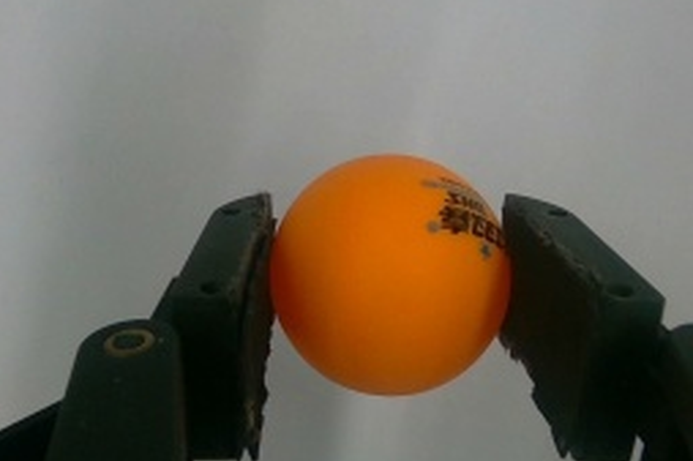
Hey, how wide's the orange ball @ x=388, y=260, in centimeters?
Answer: My estimate is 3.3 cm.
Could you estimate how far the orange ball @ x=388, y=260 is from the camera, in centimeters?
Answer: About 7.5 cm.
